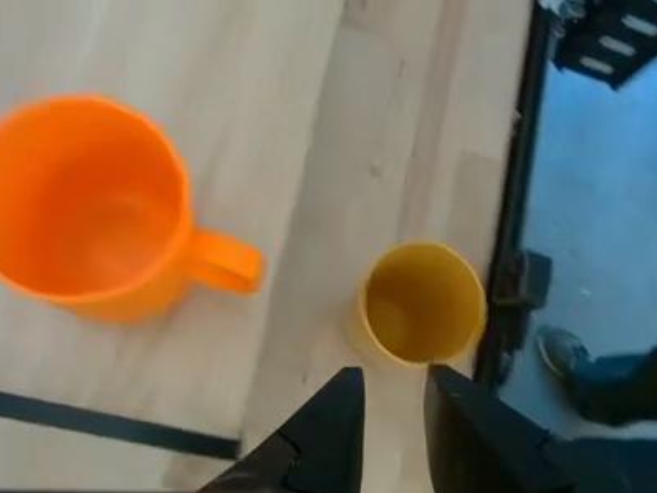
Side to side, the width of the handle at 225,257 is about 0.032 metres.
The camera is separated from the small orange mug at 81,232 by 0.276 metres.
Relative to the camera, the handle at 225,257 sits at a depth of 0.228 metres.
